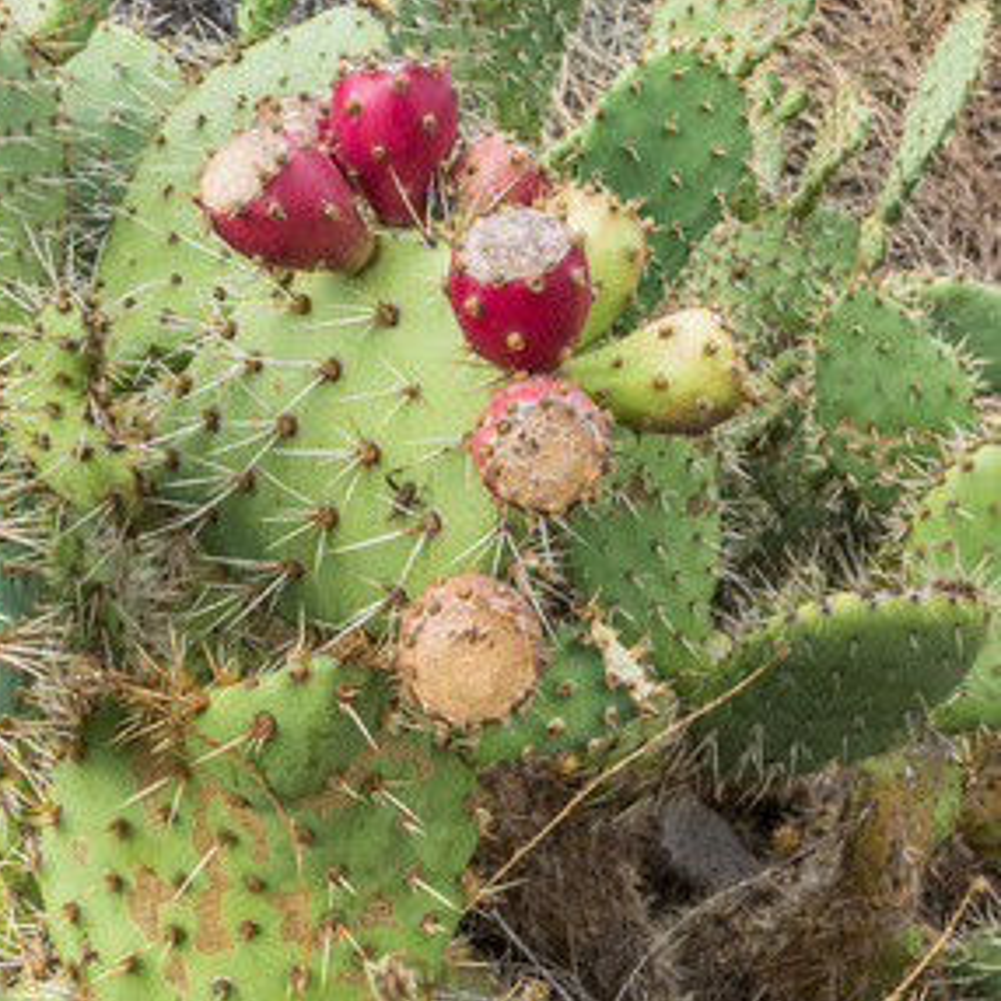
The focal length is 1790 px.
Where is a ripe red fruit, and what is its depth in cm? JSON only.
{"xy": [285, 204], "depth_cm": 66.8}
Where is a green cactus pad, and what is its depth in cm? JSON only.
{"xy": [334, 442], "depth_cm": 71.0}
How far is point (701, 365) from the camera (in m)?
0.662
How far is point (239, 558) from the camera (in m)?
0.745
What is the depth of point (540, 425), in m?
0.601
